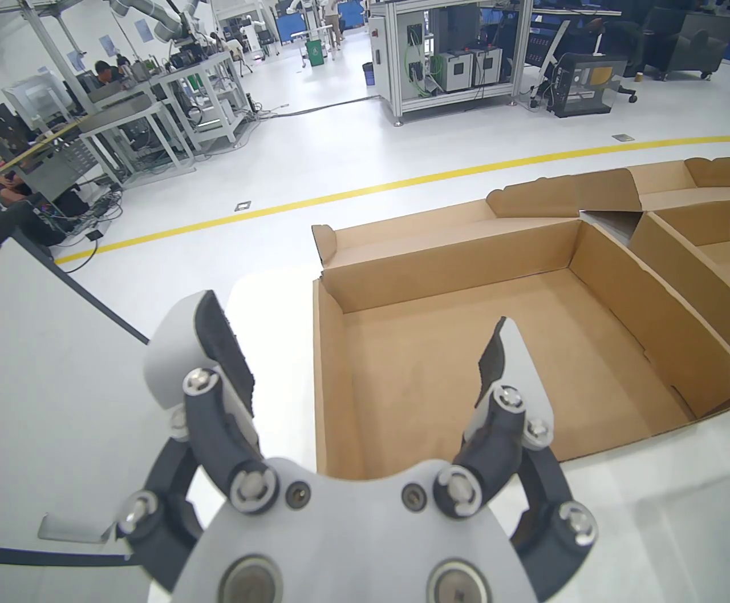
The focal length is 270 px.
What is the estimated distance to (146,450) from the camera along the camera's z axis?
1.620ft

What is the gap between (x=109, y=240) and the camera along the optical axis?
2.36m

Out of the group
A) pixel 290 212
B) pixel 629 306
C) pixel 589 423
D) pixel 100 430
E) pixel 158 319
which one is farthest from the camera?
pixel 290 212

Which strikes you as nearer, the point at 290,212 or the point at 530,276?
the point at 530,276

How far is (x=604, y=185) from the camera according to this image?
0.34 metres

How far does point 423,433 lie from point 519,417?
193 millimetres

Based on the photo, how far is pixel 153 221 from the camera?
240.8 centimetres

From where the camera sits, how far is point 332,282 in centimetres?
33.3

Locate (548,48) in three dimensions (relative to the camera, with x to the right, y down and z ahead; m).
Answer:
(1.778, -2.370, 2.278)

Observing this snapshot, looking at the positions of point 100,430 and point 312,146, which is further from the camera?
point 312,146

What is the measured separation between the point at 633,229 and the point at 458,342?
0.31 meters

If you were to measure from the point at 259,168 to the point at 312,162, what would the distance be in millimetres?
588

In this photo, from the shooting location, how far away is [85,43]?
3.56 m

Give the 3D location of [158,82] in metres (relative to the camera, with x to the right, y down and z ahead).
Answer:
(-2.150, -2.417, 2.748)

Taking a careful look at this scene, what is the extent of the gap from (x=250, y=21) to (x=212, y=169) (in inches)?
184.80

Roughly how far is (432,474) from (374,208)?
6.371 feet

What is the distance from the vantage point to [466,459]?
6.8cm

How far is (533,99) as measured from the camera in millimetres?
2543

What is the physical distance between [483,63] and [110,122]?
12.746 feet

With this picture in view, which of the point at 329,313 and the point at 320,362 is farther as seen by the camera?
the point at 329,313

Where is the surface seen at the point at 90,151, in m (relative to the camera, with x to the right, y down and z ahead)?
(-3.003, -1.737, 2.844)

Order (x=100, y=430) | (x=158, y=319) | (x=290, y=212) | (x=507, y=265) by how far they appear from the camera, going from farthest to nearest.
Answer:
1. (x=290, y=212)
2. (x=158, y=319)
3. (x=100, y=430)
4. (x=507, y=265)

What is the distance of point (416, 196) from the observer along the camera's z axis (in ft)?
6.14
